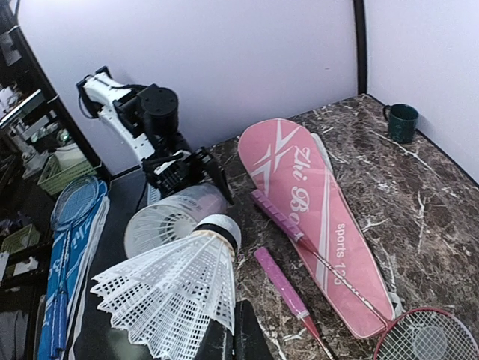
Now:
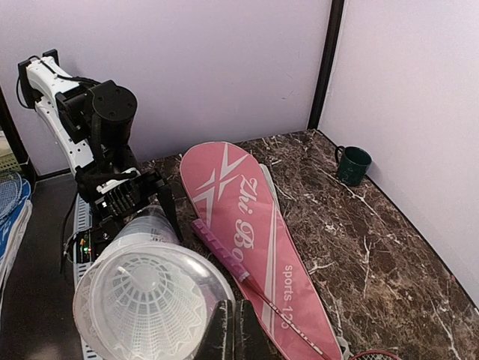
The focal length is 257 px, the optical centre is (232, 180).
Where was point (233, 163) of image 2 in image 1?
[286, 136]
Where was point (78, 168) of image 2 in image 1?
[143, 160]
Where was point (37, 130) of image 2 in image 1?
[104, 137]
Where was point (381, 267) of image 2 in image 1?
[436, 221]
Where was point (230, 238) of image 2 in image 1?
[286, 204]
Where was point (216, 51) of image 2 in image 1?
[250, 37]
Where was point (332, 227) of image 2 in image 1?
[385, 185]
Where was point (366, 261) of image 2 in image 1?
[420, 216]
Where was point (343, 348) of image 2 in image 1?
[395, 304]
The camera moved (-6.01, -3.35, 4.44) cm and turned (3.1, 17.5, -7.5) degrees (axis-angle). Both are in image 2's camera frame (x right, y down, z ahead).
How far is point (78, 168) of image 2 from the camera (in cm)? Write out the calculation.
Same point in image 1: (143, 160)
Lens distortion: too large to triangulate
Estimated depth ≈ 45.2 cm
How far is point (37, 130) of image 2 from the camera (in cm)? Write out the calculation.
Same point in image 1: (104, 137)
Lens distortion: too large to triangulate
Estimated depth ≈ 57.1 cm
